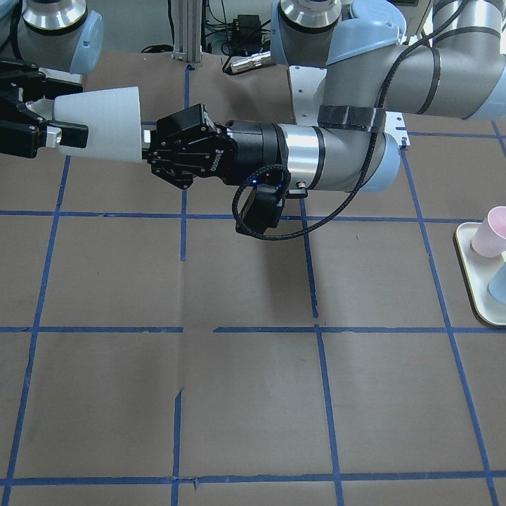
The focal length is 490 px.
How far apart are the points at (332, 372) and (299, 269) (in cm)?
20.4
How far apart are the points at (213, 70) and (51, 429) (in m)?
0.860
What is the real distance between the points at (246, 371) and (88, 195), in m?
0.473
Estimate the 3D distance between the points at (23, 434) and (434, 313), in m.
0.725
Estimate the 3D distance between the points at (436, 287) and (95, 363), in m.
0.630
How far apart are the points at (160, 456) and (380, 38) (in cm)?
64.1
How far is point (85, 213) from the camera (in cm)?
96.4
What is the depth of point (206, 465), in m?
0.743
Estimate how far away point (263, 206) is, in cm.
51.6
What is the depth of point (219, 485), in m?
0.732
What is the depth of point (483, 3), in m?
0.550
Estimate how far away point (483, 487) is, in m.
0.746
